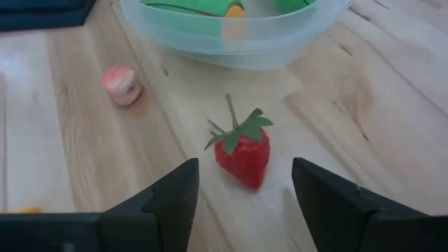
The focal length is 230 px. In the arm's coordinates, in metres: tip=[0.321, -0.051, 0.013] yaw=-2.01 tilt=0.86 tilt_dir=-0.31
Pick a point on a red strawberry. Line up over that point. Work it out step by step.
Red strawberry: at (241, 150)
Spot straight below the gripper: (248, 174)
Gap right in the image ≈ -0.002 m
Gap up in the image ≈ 0.010 m
Image right, in the arm's axes = (cos(yaw), sin(yaw)) = (cos(-2.01), sin(-2.01)) = (-0.425, -0.905)
Image up, in the arm's axes = (-sin(yaw), cos(yaw)) = (0.905, -0.425)
Move = gap right · image right + gap up · image up = -0.002 · (-0.425, -0.905) + 0.010 · (0.905, -0.425) = (0.010, -0.002) m
Target = tip + move = (0.321, -0.051) + (0.010, -0.002) = (0.331, -0.053) m
Length of the move = √(0.010² + (-0.002)²) = 0.010 m
Lined up already (within 0.02 m)? 0.010 < 0.02, so yes
